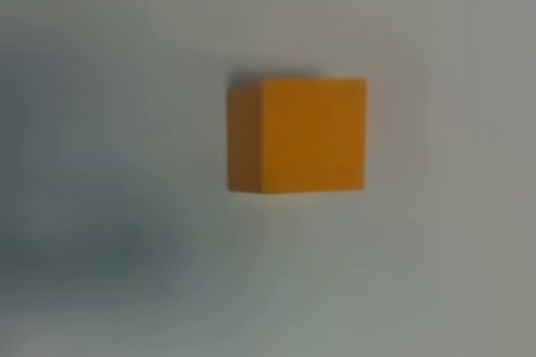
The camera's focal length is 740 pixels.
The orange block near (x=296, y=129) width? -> 5.3 cm.
